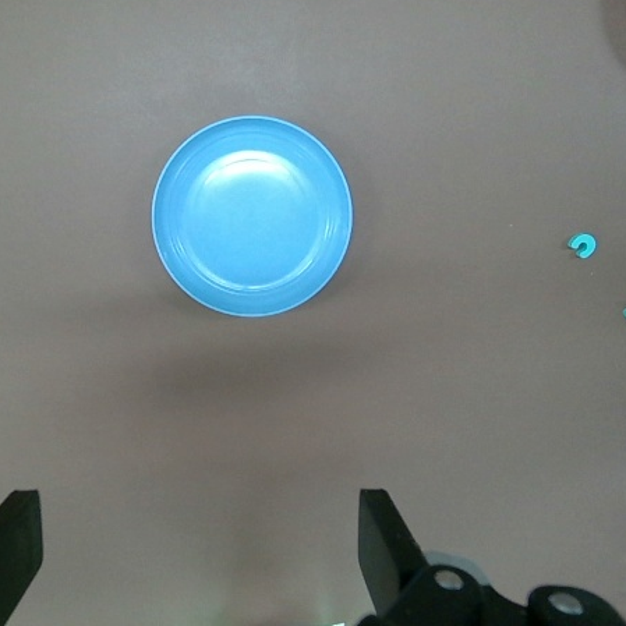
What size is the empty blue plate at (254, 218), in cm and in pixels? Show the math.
Physical size ≈ 20.0 cm
Edge pixels: (151, 216), (353, 216)
Size in pixels = 353 - 151 = 202 px
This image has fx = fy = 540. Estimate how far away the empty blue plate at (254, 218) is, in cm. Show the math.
Depth = focal length × physical size / size in pixels = 540 × 20.0 / 202 = 53.5 cm
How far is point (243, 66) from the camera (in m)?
0.52
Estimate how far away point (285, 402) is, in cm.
60.2
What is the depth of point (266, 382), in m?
0.60
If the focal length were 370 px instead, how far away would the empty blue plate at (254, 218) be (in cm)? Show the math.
Depth = focal length × physical size / size in pixels = 370 × 20.0 / 202 = 36.6 cm
